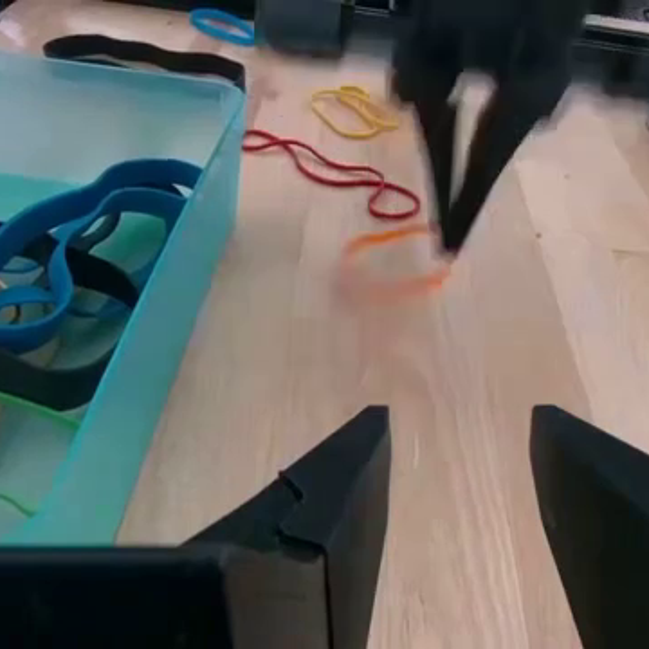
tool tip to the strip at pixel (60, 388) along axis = 90 mm
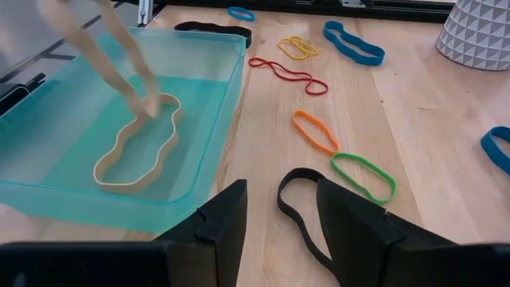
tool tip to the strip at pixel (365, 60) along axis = 342 mm
